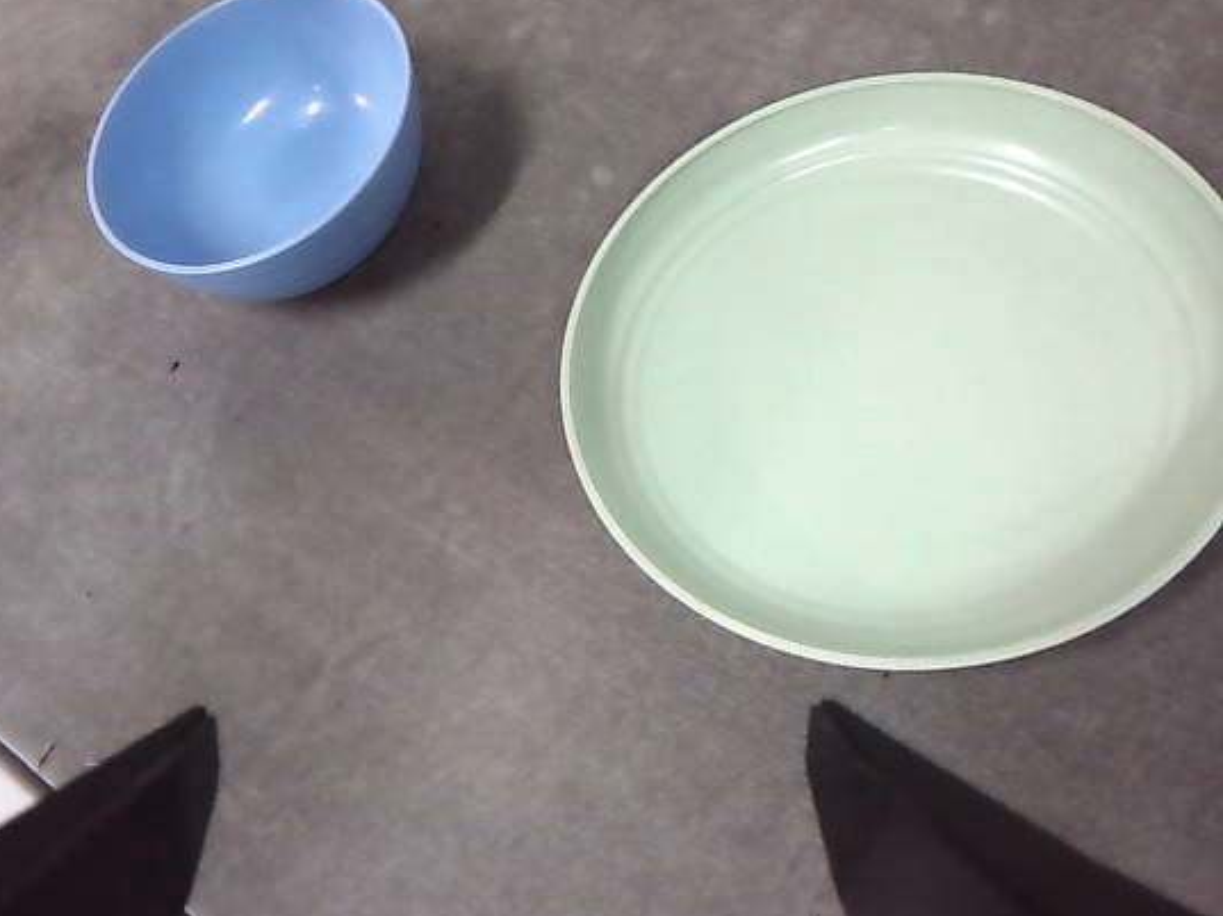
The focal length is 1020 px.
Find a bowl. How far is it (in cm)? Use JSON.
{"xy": [253, 153], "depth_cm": 44.0}
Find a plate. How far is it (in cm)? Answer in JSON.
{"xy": [891, 386], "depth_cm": 32.6}
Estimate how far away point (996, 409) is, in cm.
31.3
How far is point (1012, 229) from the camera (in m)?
0.331
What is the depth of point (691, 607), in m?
0.311
